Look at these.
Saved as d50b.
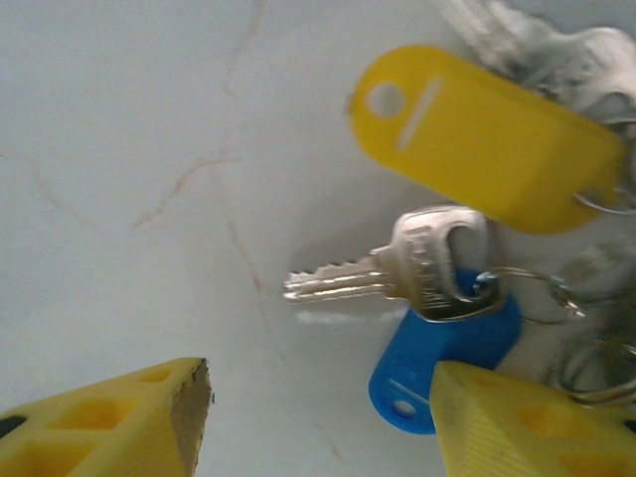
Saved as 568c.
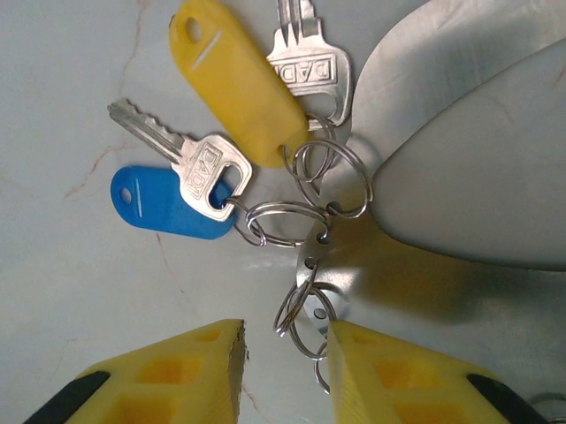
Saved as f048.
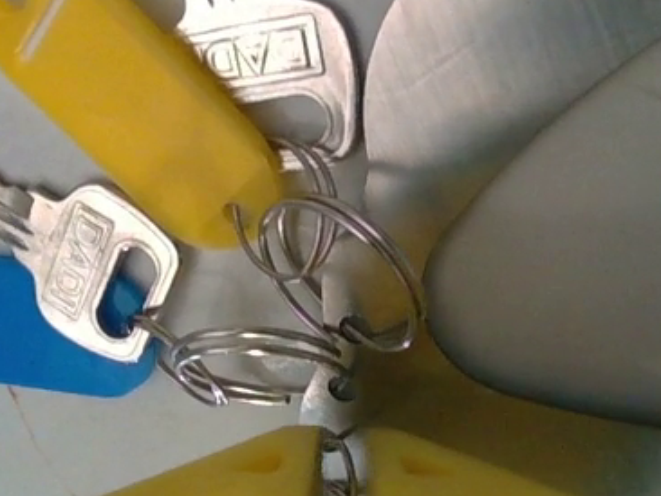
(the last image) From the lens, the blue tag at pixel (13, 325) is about 4.4 inches away.
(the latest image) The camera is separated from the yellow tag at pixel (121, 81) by 3.3 inches.
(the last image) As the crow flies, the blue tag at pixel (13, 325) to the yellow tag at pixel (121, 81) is 1.9 inches.
